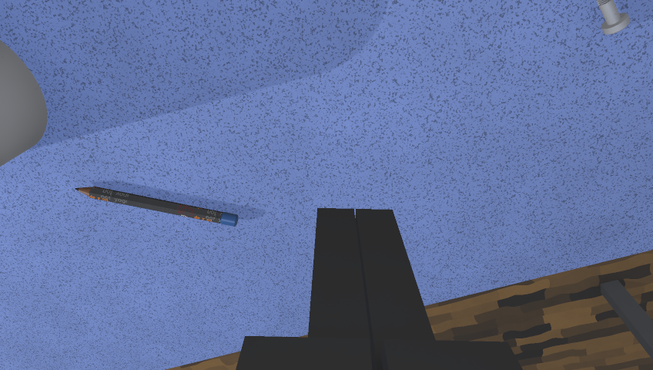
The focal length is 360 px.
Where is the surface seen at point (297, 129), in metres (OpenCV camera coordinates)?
(-0.018, -0.036, 0.232)

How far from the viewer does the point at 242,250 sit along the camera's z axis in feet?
0.947

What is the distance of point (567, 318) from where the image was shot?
140.4 centimetres

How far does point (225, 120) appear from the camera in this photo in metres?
0.231

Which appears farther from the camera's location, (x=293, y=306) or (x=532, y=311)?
(x=532, y=311)

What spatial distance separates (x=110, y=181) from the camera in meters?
0.258

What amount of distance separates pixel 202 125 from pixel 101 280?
0.605ft

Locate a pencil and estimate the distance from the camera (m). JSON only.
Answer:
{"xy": [160, 205], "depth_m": 0.258}

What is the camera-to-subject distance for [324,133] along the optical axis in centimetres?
23.3

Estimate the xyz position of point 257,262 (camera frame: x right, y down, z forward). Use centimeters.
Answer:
(-5.6, 6.3, 29.5)

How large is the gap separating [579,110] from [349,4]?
5.97 inches

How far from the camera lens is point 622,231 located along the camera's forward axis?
266 millimetres

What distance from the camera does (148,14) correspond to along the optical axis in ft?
0.654

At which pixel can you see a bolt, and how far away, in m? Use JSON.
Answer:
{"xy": [612, 17], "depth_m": 0.185}

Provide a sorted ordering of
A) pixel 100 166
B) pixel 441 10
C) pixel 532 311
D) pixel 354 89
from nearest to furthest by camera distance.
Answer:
pixel 441 10, pixel 354 89, pixel 100 166, pixel 532 311

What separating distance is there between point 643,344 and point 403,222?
134.3 cm

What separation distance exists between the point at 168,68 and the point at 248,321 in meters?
0.229

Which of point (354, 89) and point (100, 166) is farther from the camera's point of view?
point (100, 166)

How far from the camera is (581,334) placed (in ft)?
4.755
